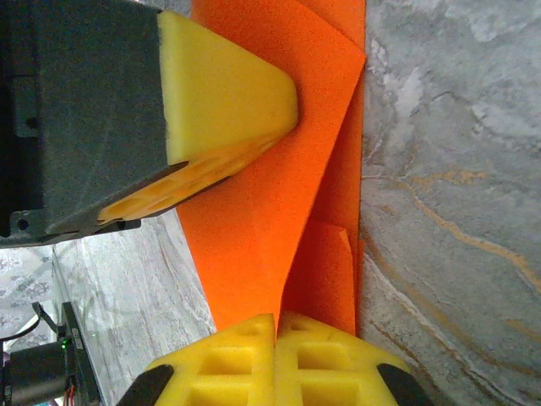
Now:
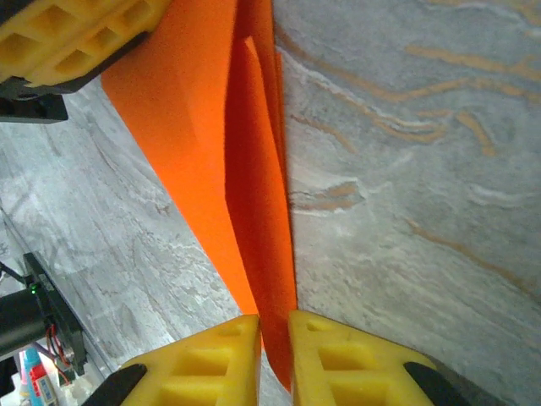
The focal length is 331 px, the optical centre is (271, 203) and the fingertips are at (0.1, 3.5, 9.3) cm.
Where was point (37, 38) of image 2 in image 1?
[143, 197]
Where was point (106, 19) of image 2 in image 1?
[203, 177]
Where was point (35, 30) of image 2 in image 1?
[144, 194]
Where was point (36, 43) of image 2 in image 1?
[141, 199]
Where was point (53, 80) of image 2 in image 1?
[142, 215]
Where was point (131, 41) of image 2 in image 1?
[214, 183]
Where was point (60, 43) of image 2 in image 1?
[160, 196]
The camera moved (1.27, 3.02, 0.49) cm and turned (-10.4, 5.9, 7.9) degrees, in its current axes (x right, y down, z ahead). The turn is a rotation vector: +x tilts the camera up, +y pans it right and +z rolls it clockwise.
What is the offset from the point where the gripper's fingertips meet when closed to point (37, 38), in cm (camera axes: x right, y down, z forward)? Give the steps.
Same point in image 1: (143, 197)
Lens distortion: small
Corrected for the turn = (143, 197) rotated by (10.4, -5.9, -7.9) degrees = (96, 156)
Shift in y = 156 - 38 = 118 px
Pixels from centre = 156 - 203 = -47 px
Depth = (focal length × move down - pixels from centre × move ahead) / shift = (331 × 3.02 - (-47) × 0.49) / 118 = (999.62 - (-23.03)) / 118 = 1022.65 / 118 = 8.7 cm
Right of the camera = (x - centre x) × depth / focal length = (37 - 271) × 8.7 / 331 = -6.2 cm
Down from the camera = (y - centre y) × depth / focal length = (38 - 203) × 8.7 / 331 = -4.3 cm
From the fingertips = (right, down, depth) - fingertips = (-6.2, -4.3, 8.7) - (0.1, 3.5, 9.3) = (-6.3, -7.8, -0.6) cm
Would the fingertips close on that exact spot? no
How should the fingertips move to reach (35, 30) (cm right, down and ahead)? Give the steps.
Same point in image 1: (144, 194)
Lens distortion: small
Corrected for the turn = (144, 194) rotated by (10.4, -5.9, -7.9) degrees = (96, 153)
Shift in y = 153 - 30 = 123 px
Pixels from centre = 153 - 203 = -50 px
Depth = (focal length × move down - pixels from centre × move ahead) / shift = (331 × 3.02 - (-50) × 0.49) / 123 = (999.62 - (-24.5)) / 123 = 1024.12 / 123 = 8.3 cm
Right of the camera = (x - centre x) × depth / focal length = (35 - 271) × 8.3 / 331 = -5.9 cm
Down from the camera = (y - centre y) × depth / focal length = (30 - 203) × 8.3 / 331 = -4.3 cm
From the fingertips = (right, down, depth) - fingertips = (-5.9, -4.3, 8.3) - (0.1, 3.5, 9.3) = (-6.0, -7.8, -1.0) cm
Would the fingertips close on that exact spot? no
